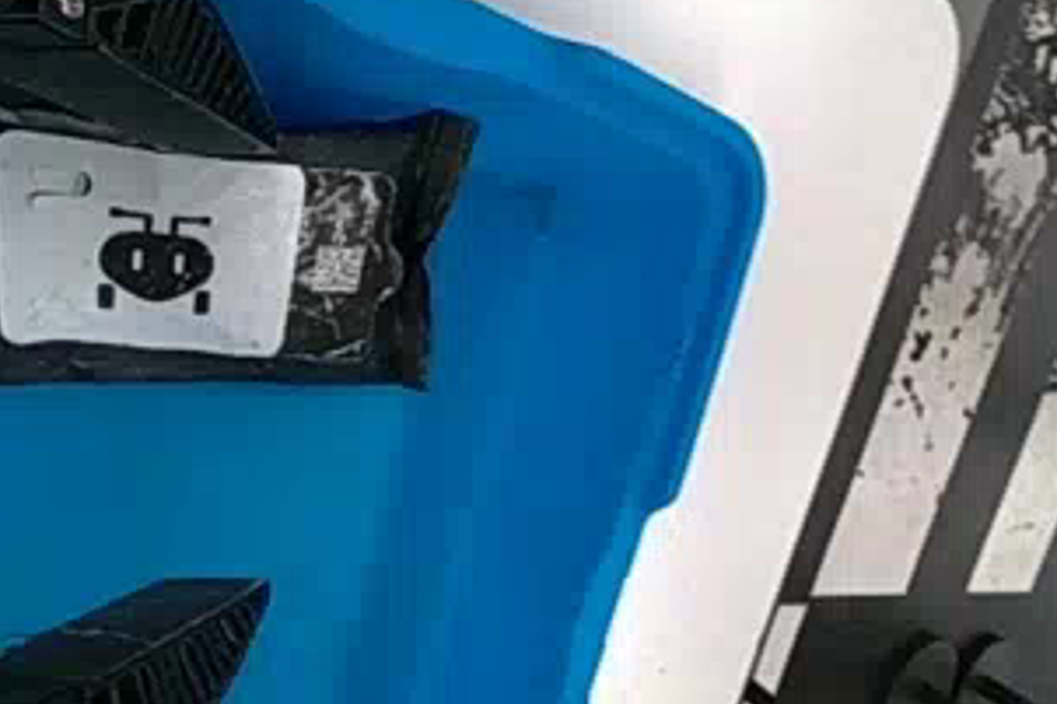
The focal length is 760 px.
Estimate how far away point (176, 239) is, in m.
0.18
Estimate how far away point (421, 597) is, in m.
0.29
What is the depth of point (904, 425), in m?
1.78
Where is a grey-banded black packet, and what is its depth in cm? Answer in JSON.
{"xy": [33, 292], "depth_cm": 17.1}
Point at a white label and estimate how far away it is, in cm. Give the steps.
Position in the image: (148, 236)
Edge pixels: (136, 345), (149, 153)
Span in the image = √((149 - 136)² + (345 - 153)²) = 192 px
Physical span ≈ 4.7 cm
Distance = focal length · physical span / span in the image = 760 · 4.7 / 192 = 18.6 cm
